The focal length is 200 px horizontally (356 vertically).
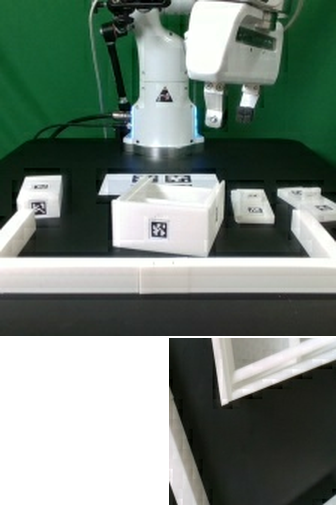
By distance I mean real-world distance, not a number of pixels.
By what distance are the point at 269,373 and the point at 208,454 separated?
0.344 ft

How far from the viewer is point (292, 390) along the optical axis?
0.231m

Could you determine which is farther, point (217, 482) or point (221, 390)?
point (217, 482)

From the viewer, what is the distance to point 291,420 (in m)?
0.235

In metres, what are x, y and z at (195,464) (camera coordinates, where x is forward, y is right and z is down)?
(0.240, -0.071, 0.030)

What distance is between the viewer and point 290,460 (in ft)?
0.792

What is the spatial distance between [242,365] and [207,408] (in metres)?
0.051

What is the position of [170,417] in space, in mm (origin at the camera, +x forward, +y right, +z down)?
(214, -92, -3)

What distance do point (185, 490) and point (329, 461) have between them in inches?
6.62

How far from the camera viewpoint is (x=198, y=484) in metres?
0.233

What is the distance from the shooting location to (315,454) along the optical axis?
0.241 metres

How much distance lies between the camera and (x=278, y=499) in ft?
0.812

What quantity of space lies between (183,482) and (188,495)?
0.011m

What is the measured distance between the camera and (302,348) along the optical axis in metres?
0.173

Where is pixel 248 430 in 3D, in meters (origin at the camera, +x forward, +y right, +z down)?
(0.236, -0.005, 0.006)

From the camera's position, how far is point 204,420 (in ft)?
0.769

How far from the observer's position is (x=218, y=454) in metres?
0.240

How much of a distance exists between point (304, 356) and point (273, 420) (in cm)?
7.1

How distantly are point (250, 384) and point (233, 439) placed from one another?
7.2 centimetres

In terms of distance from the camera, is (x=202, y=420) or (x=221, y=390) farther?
(x=202, y=420)

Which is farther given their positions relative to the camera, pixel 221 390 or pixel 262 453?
pixel 262 453
